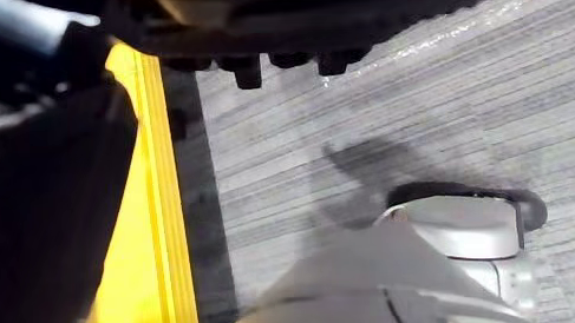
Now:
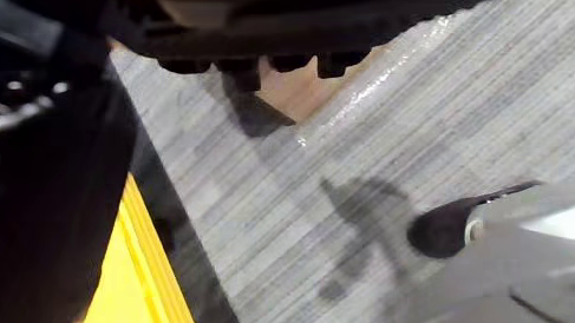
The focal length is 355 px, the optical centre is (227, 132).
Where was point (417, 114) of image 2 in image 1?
[447, 92]
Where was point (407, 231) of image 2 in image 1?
[389, 193]
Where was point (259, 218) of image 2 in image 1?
[263, 141]
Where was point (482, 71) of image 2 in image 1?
[533, 68]
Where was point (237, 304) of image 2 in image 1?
[222, 204]
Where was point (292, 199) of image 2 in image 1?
[298, 134]
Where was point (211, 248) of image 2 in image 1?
[214, 152]
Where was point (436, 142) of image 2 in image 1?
[453, 123]
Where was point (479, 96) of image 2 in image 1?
[518, 92]
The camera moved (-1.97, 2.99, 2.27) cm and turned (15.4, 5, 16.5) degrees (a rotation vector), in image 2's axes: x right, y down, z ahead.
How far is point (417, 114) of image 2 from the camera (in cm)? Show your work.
In image 1: (447, 92)
Lens distortion: small
Without the rotation = (447, 92) rotated by (-15.4, -5, -16.5) degrees = (398, 133)
Shift in x = 398 - 417 = -19 px
Pixels from centre = 398 - 227 = 171 px
Depth = (focal length · move right - pixels from centre · move ahead) / shift = (355 · (-1.97) - 171 · 2.27) / (-19) = (-699.35 - 388.17) / (-19) = -1087.52 / (-19) = 57.2 cm
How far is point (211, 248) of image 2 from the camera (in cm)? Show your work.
In image 1: (214, 152)
Lens distortion: small
Without the rotation = (214, 152) rotated by (-15.4, -5, -16.5) degrees = (202, 259)
Shift in y = 259 - 248 = 11 px
Pixels from centre = 259 - 132 = 127 px
Depth = (focal length · move down - pixels from centre · move ahead) / shift = (355 · 2.99 - 127 · 2.27) / 11 = (1061.45 - 288.29) / 11 = 773.16 / 11 = 70.3 cm
